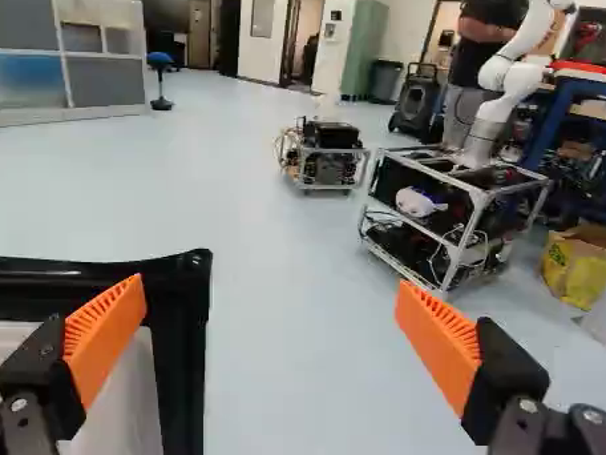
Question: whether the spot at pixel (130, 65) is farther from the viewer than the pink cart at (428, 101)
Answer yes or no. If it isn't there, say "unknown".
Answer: unknown

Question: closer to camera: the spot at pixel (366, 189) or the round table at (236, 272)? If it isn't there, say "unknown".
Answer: unknown

